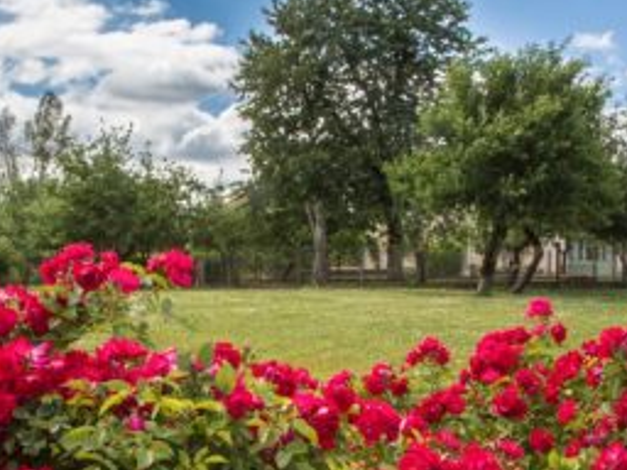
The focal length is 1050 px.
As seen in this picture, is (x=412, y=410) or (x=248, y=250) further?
(x=248, y=250)

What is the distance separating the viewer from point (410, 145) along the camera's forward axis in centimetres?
4048

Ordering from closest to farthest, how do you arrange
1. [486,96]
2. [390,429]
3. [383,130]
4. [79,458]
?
[79,458]
[390,429]
[486,96]
[383,130]

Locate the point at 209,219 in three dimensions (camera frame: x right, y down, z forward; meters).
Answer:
(-4.13, -0.63, 41.74)

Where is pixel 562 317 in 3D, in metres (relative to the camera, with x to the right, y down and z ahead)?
(4.28, 1.43, 19.24)

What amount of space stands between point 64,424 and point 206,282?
38.6 m

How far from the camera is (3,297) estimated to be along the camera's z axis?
2.98 meters

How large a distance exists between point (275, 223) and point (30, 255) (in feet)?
42.2

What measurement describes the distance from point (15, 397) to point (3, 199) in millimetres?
46564

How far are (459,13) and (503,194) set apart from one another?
15.5m

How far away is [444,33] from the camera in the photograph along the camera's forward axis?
42008mm

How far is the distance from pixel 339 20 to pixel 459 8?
478 centimetres

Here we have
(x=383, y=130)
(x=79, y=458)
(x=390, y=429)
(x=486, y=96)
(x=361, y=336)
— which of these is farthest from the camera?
(x=383, y=130)

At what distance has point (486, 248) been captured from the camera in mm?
31872

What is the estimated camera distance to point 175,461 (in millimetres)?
2461

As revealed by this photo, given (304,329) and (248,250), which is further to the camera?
(248,250)

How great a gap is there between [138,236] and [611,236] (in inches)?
807

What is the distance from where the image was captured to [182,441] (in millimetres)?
2436

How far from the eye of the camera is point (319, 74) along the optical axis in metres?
40.8

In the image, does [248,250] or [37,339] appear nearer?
[37,339]

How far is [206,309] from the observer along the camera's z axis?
71.0 ft

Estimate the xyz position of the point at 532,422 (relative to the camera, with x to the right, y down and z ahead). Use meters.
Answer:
(0.87, 0.76, 4.44)

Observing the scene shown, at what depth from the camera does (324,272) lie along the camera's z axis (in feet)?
137
